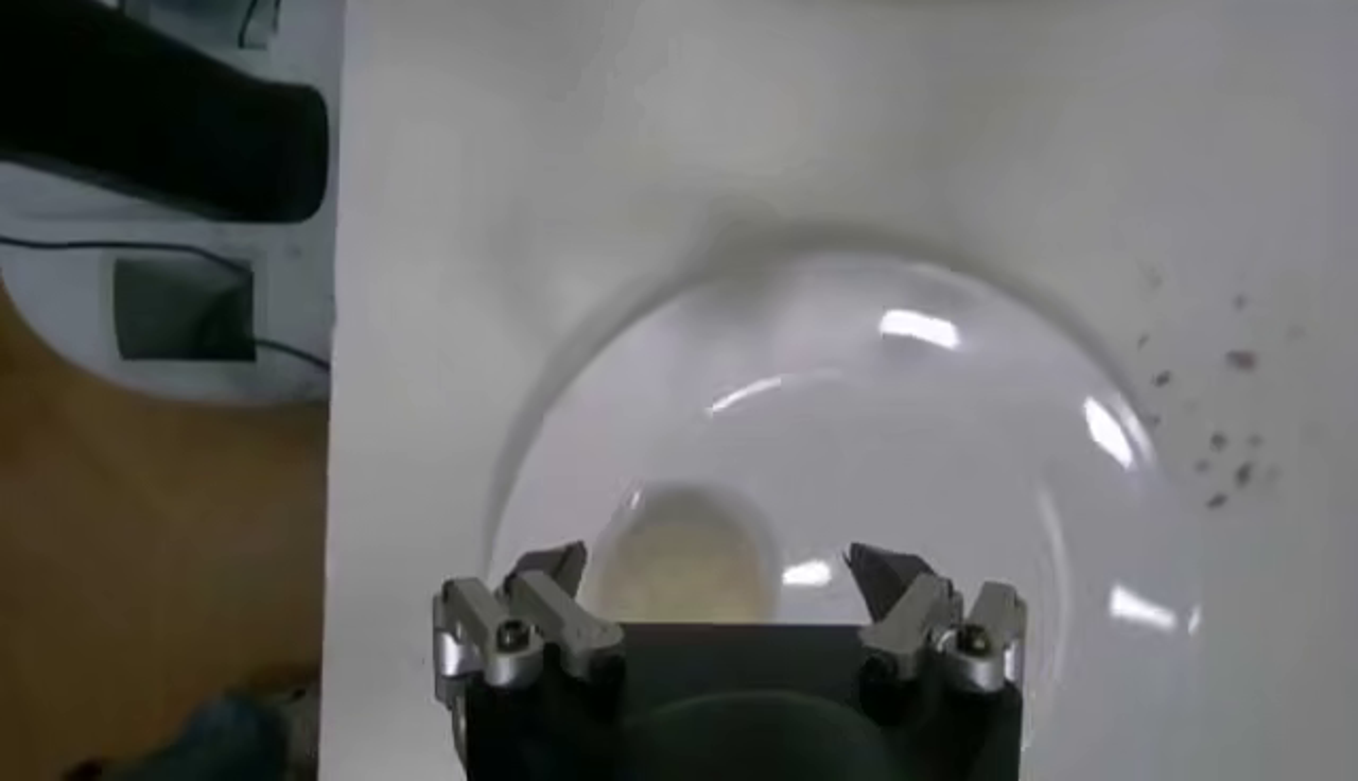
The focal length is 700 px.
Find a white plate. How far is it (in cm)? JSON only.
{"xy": [837, 387], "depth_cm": 31.9}
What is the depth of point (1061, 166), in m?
0.326
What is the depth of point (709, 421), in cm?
31.7
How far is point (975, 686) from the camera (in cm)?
14.5
